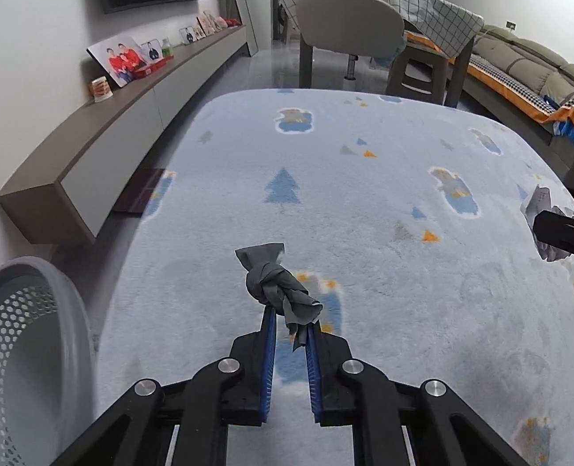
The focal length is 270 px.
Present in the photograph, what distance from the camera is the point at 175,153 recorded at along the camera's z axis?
0.319 meters

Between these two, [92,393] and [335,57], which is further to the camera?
[335,57]

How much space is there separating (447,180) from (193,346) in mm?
322

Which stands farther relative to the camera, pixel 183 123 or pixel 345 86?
pixel 183 123

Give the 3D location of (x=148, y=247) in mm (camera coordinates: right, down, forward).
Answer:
(-123, 12, 219)

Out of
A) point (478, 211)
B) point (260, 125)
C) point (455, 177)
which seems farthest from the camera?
point (260, 125)

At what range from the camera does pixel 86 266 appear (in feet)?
2.368

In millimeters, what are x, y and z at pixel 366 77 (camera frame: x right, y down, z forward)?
(695, -1380, 2039)

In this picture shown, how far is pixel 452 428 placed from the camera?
0.046 meters

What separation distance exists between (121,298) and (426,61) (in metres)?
1.589

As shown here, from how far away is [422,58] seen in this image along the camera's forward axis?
3.579ft

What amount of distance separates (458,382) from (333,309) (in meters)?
0.111

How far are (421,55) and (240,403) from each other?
159.8 centimetres

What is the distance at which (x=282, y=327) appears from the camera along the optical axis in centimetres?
17.5

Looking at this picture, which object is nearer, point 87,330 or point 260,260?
point 260,260

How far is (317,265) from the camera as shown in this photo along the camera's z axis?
0.209 m

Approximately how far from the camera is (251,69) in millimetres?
2123

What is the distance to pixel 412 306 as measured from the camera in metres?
0.184

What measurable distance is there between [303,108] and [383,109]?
0.462 ft

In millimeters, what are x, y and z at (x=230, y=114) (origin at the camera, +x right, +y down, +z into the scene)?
(-89, -186, 389)

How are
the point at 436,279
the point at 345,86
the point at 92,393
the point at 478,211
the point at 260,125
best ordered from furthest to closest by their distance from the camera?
the point at 345,86 → the point at 260,125 → the point at 478,211 → the point at 436,279 → the point at 92,393

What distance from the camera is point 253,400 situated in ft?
0.218

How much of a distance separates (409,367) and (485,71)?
85.87 inches
